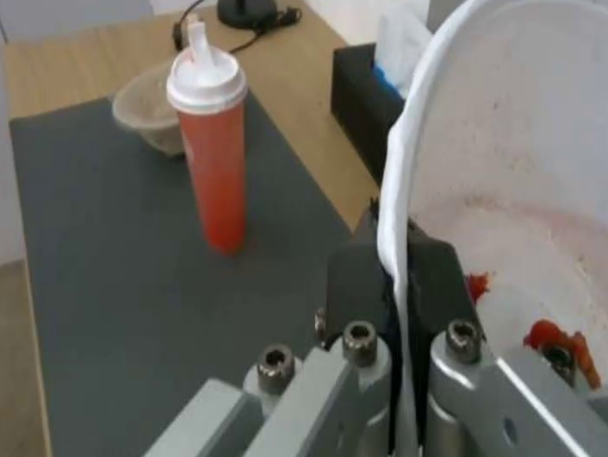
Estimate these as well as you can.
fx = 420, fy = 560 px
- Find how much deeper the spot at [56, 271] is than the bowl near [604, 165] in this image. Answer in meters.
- Around 0.392 metres
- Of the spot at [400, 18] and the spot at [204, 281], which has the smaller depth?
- The spot at [204, 281]
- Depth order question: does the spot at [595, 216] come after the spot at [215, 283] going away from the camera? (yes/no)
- No
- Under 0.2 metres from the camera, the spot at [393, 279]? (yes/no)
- Yes
